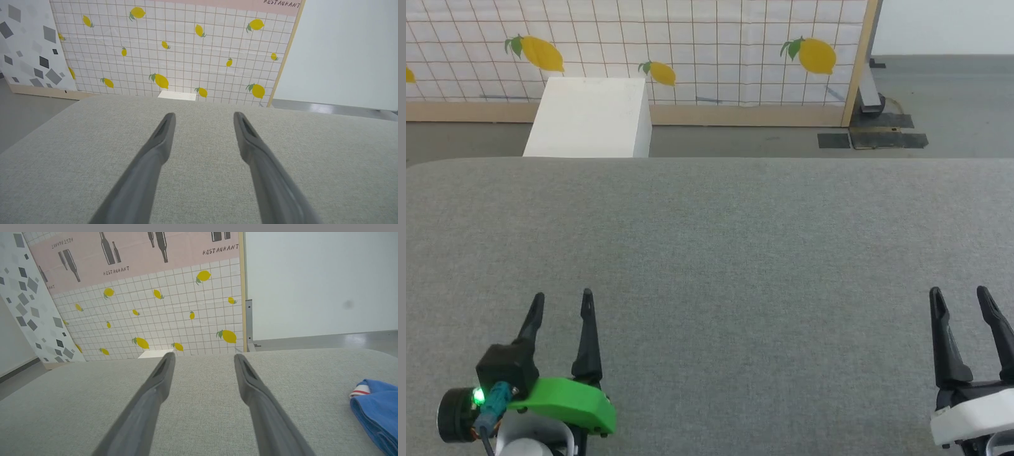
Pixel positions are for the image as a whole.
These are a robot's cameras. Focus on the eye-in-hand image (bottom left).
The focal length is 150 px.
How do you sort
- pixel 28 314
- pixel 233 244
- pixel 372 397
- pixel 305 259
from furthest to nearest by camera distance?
pixel 28 314 > pixel 305 259 > pixel 233 244 > pixel 372 397

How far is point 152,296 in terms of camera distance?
0.911m

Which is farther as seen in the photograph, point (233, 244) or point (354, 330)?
point (354, 330)

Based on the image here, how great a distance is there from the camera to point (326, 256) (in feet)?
2.740

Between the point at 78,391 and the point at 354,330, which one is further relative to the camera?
the point at 354,330

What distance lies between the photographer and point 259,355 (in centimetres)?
40.2

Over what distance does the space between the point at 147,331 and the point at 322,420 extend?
98.2cm

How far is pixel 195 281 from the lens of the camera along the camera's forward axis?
83.4cm

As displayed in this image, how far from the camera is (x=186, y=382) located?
33.4 cm

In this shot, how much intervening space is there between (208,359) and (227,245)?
0.620 meters

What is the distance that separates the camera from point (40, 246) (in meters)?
0.878

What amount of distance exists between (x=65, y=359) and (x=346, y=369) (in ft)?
5.812

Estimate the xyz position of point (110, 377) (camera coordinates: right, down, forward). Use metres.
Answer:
(-0.240, 0.092, 0.409)

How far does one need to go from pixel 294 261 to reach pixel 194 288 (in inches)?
23.58

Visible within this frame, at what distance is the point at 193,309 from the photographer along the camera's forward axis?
902 mm

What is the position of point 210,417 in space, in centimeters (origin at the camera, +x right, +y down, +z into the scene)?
(1.7, 11.8, 24.2)

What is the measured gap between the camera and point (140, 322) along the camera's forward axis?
1.001 metres
